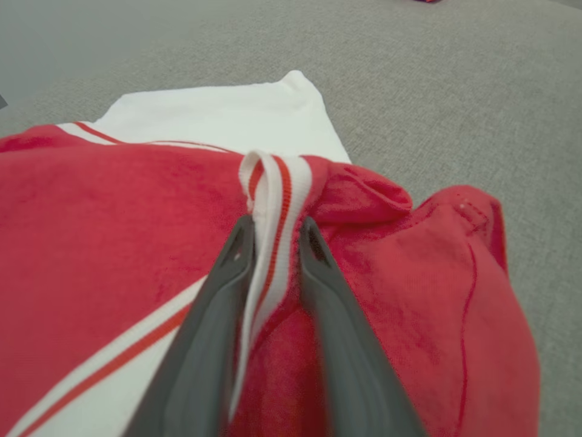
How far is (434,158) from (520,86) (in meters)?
0.121

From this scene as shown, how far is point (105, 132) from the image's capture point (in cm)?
14.3

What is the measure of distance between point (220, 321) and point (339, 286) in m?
0.030

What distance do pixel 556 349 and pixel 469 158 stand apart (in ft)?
0.324

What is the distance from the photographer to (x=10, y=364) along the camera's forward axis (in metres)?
0.079

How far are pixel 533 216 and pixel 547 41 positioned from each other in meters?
0.234

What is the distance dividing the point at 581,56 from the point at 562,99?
9.5cm

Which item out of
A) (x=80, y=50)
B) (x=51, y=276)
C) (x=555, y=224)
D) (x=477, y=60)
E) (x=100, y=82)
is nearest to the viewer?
(x=51, y=276)

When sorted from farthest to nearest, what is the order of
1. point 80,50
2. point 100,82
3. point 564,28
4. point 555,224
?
point 80,50, point 564,28, point 100,82, point 555,224

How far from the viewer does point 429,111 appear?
19.3 centimetres

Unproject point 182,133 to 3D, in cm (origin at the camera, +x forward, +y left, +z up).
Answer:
(15.3, 5.8, 4.6)

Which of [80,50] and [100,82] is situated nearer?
[100,82]

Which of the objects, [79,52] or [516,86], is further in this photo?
[79,52]

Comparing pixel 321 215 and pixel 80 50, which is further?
pixel 80 50

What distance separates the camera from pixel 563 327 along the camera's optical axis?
0.123 m

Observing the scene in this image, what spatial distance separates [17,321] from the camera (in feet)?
0.273

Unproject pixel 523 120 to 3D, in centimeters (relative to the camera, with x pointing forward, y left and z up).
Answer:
(19.6, -15.0, 6.3)

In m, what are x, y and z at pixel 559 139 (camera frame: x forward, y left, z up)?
(0.189, -0.167, 0.049)

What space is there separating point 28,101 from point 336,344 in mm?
284

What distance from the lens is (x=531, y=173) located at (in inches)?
6.65

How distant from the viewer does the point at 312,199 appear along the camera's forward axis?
98mm

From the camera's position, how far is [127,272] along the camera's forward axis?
0.092 meters

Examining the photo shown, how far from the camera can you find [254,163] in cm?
9.9
